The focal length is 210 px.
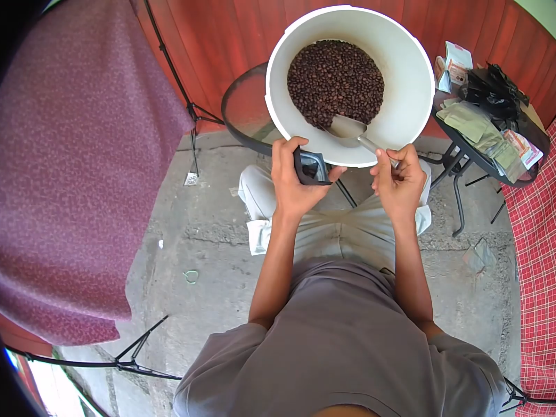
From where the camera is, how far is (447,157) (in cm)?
72.2

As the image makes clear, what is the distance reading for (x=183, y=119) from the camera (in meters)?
1.081

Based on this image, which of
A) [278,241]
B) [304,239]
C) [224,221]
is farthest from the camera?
[224,221]

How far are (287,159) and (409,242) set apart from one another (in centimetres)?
21.9

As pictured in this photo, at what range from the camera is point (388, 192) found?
10.42 inches

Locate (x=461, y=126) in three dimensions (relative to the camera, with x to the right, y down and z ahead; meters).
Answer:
(0.483, -0.227, 0.383)

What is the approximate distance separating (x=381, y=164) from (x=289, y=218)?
0.162 meters

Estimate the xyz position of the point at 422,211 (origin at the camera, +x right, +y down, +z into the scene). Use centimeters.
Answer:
(39.2, 0.8, 49.0)

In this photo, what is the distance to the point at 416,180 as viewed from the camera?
238 millimetres

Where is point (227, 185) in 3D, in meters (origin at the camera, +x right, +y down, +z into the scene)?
(-0.308, -0.140, 1.282)

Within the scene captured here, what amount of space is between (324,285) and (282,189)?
18.1cm

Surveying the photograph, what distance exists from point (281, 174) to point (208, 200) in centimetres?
104.2

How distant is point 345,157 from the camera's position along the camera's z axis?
1.061 ft

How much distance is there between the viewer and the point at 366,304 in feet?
1.001

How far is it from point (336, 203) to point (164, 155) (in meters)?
0.957

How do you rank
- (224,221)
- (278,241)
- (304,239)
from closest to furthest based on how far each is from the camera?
(278,241)
(304,239)
(224,221)

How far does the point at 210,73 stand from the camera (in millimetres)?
1079

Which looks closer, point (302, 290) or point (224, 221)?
point (302, 290)

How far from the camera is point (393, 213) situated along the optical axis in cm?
26.8

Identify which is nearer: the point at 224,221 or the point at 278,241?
the point at 278,241

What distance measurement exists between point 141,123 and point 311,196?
90.5 centimetres

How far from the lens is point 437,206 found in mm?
975
